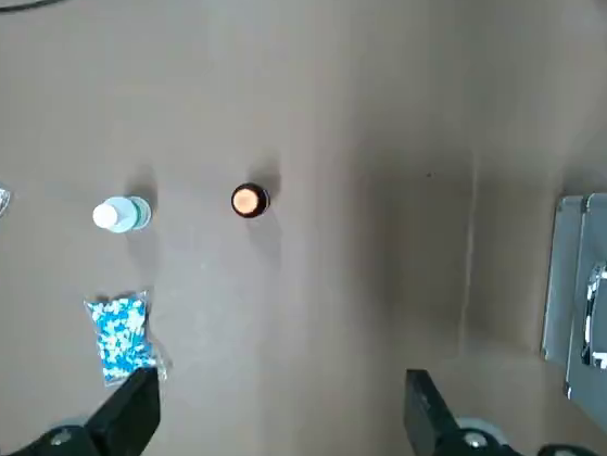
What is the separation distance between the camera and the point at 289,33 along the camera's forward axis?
23.31 inches

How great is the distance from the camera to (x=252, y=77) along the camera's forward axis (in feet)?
1.953

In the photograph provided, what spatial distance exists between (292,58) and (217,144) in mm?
160

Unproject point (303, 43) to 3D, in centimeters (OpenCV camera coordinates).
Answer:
(0.0, -25.7, 59.3)

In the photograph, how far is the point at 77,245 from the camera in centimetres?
60.7

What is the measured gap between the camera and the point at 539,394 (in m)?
0.632

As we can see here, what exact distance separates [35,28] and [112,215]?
0.306 metres

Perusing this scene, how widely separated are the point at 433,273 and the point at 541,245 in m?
0.166

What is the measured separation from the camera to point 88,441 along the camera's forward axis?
0.314ft

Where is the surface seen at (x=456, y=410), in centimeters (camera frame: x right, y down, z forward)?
(23.4, 28.0, 63.2)

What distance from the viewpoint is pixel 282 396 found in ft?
2.054

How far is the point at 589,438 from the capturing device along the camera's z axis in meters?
0.638

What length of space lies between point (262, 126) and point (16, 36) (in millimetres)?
358

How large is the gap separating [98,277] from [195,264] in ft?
0.472

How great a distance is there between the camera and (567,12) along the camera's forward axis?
0.596 meters

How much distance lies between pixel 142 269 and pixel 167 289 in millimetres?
46

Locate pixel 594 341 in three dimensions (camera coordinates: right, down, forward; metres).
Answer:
(0.305, 0.119, 0.431)

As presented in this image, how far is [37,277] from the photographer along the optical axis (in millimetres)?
609
